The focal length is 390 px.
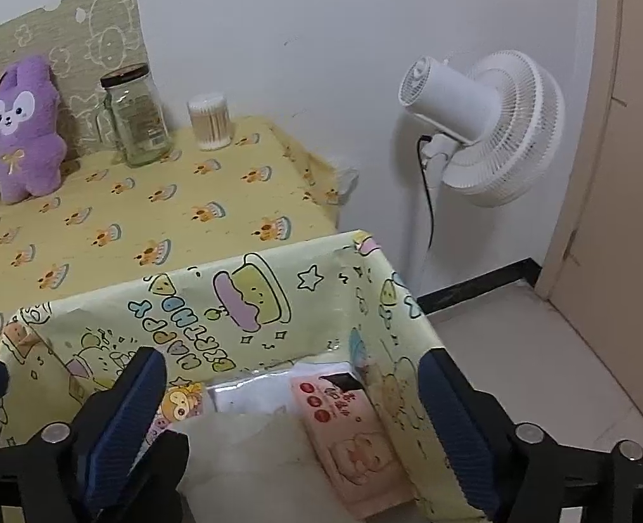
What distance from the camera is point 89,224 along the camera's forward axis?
1.331ft

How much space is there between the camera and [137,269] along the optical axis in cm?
33.6

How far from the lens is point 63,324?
0.166 meters

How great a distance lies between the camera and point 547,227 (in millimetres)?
1116

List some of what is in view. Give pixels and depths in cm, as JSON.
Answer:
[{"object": "white floor fan", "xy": [490, 131], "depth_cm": 57.4}, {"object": "pink tissue pack", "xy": [357, 442], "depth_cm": 18.8}, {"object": "white cushion", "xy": [268, 499], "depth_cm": 14.1}, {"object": "box", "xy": [192, 315], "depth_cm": 18.9}, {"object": "purple plush rabbit", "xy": [24, 131], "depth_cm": 42.4}]

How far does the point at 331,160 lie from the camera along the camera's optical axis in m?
0.755

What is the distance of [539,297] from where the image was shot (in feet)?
4.097

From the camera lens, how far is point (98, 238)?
1.247 ft

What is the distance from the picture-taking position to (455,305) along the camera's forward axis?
4.091 feet

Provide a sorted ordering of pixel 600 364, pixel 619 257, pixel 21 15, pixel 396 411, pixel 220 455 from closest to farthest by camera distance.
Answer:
pixel 220 455 < pixel 396 411 < pixel 21 15 < pixel 619 257 < pixel 600 364

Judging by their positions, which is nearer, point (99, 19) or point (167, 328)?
point (167, 328)

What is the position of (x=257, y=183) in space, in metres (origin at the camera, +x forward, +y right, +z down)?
(0.443, -0.074, -0.090)

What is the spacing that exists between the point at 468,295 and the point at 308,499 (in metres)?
1.186

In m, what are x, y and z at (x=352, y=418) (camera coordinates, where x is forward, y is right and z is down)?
(0.200, 0.018, 0.085)

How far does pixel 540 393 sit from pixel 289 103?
1026mm

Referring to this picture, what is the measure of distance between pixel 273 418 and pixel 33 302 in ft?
0.935

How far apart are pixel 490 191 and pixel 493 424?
22.60 inches

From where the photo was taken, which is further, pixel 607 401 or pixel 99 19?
pixel 607 401
